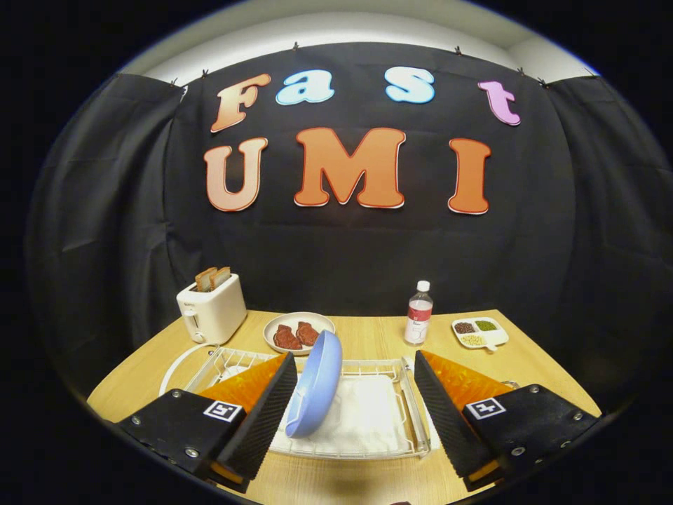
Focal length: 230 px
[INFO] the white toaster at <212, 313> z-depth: 19.1 in
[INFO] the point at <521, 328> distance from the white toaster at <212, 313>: 45.0 in
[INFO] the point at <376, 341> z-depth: 22.0 in
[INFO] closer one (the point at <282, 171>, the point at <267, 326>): the point at <267, 326>
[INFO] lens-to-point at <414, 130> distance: 24.6 in
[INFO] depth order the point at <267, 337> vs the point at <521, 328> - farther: the point at <521, 328>
